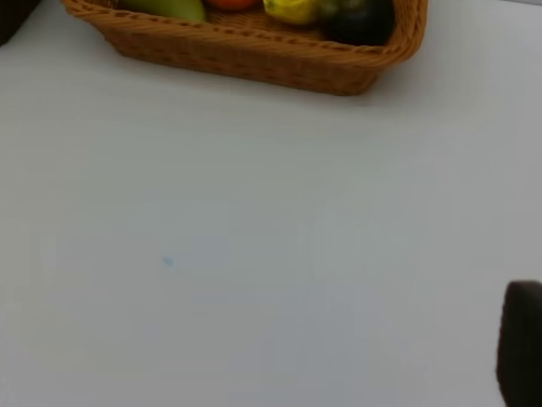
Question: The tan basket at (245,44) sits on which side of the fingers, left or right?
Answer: right

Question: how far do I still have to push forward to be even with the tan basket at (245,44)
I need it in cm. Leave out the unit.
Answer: 39.4

